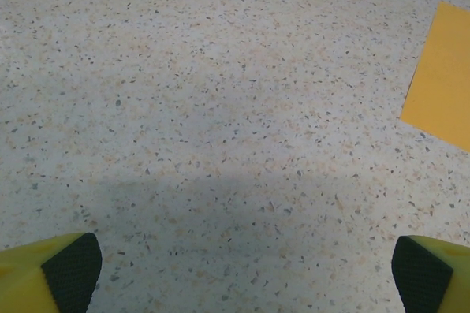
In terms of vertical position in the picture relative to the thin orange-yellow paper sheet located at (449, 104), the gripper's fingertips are further down.
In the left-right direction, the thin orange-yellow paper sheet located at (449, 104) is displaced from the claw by 157 mm to the right.
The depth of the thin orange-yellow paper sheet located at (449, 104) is 235 mm.
